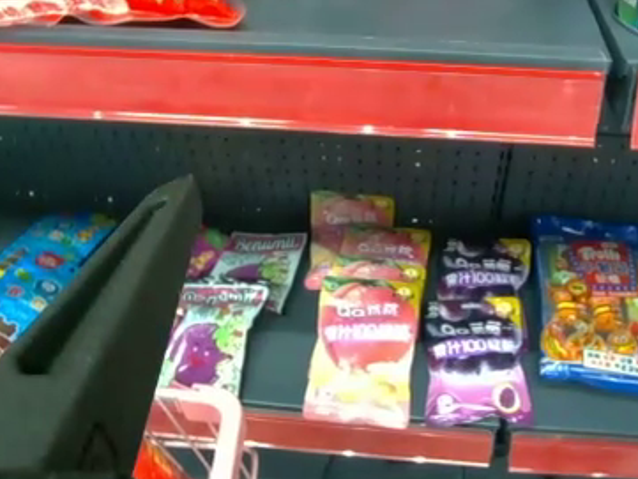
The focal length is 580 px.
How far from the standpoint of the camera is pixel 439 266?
2.366 feet

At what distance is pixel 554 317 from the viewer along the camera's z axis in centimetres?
62.0

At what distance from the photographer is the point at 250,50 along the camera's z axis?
1.044ft

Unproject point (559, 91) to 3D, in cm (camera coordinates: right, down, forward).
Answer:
(12.8, -7.9, 29.1)

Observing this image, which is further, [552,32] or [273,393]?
[273,393]

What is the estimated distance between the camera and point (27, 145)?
79.4 centimetres

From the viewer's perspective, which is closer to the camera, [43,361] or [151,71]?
[43,361]

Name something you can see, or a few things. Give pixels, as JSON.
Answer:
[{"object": "cart", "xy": [200, 446]}]

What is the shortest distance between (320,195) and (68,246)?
33.4 cm

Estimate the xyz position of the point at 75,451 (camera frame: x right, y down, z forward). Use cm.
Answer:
(-3.1, 2.7, 7.8)

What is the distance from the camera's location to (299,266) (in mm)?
752

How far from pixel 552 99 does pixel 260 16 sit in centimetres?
17.6

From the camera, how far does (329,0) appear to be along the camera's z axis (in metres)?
0.359

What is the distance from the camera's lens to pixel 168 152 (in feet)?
2.510

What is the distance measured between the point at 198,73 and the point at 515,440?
46.9 centimetres

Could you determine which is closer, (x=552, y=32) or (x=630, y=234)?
(x=552, y=32)

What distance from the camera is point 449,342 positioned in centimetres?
63.5

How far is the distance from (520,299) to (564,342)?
0.273 ft
